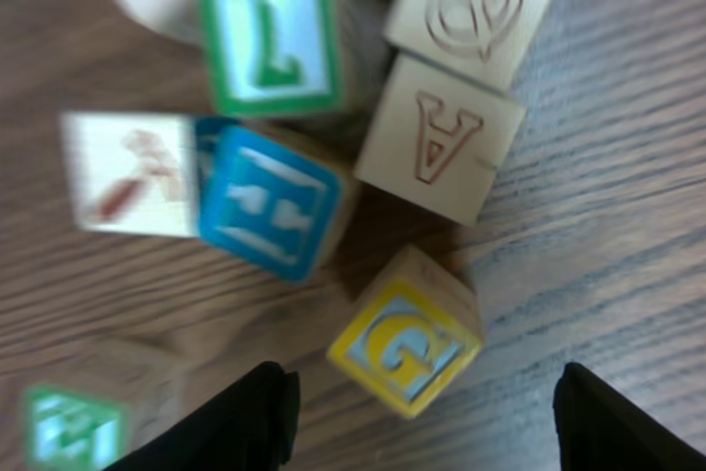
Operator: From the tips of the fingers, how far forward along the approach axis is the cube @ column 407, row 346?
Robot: 1.4 cm
